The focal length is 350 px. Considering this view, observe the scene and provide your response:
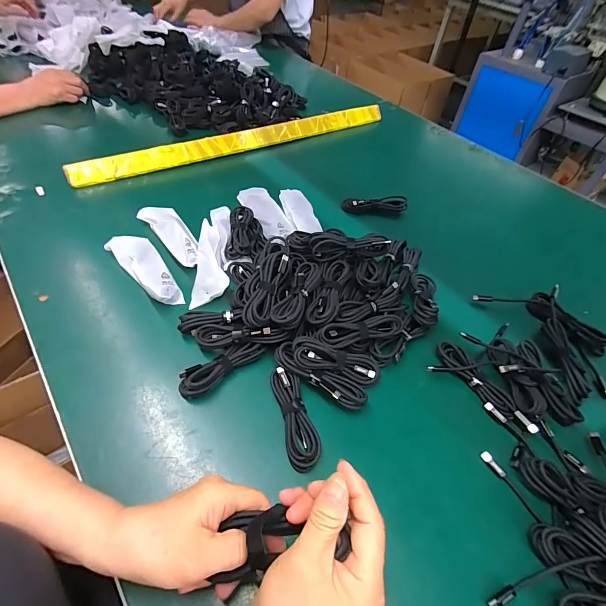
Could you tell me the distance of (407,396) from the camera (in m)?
0.42

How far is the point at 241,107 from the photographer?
819 mm

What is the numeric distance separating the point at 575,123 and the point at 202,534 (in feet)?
8.56

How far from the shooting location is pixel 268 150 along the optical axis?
79.3 centimetres

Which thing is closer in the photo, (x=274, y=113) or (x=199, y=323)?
(x=199, y=323)

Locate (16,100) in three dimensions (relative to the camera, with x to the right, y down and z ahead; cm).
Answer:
(-63.5, -44.8, 76.7)

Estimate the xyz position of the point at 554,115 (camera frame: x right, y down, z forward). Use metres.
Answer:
(1.393, -1.035, 1.919)

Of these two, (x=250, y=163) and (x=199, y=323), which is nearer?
(x=199, y=323)

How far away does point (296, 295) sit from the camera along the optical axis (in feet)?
1.41

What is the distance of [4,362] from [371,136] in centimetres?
108.7

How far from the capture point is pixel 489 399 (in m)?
0.41

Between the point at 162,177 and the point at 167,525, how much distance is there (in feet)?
2.13

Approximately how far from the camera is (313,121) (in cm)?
84.0

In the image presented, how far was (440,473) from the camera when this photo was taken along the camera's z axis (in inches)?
14.32

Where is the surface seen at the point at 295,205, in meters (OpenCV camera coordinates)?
(-0.013, -0.173, 0.613)

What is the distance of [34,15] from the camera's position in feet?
3.24

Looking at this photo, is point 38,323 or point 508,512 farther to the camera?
point 38,323

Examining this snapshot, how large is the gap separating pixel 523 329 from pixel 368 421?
0.906 feet

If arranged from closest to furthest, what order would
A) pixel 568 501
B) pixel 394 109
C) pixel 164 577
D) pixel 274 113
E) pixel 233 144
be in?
pixel 164 577 < pixel 568 501 < pixel 233 144 < pixel 274 113 < pixel 394 109

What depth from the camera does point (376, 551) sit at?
0.21 metres

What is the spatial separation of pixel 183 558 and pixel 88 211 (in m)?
0.61

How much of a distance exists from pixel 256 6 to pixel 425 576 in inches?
62.96

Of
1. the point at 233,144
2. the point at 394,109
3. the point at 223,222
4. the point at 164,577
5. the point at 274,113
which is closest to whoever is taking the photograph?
the point at 164,577
